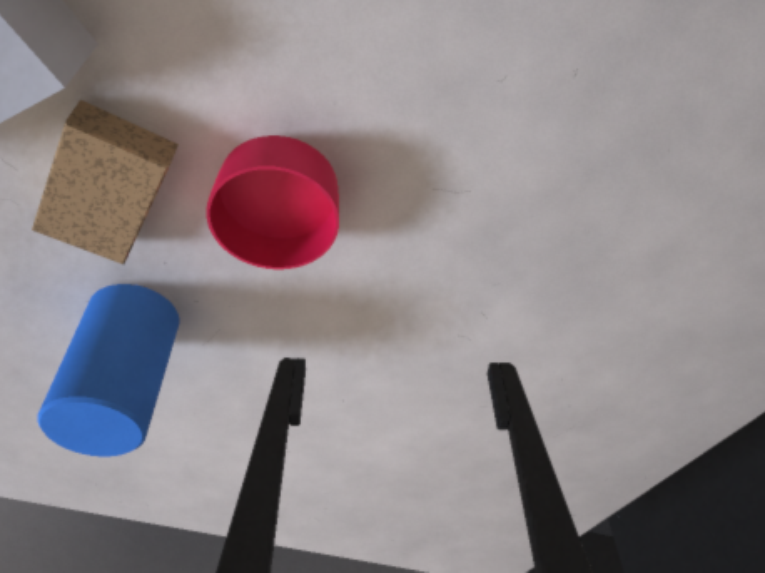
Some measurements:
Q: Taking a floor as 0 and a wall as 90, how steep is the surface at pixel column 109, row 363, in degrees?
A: 90°
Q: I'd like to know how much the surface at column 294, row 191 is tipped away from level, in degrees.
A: 0°
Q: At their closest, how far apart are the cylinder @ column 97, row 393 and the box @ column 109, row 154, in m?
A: 0.024 m
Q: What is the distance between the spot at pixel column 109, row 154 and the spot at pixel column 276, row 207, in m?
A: 0.059 m
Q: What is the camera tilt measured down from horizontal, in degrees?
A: 45°
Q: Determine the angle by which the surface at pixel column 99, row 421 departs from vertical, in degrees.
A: 90°
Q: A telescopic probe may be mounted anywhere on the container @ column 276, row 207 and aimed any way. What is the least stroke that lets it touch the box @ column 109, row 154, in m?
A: 0.015 m
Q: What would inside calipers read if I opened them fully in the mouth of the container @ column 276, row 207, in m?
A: 0.043 m
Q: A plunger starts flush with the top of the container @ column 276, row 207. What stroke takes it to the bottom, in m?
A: 0.016 m
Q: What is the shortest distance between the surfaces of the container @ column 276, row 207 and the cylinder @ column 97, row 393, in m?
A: 0.055 m
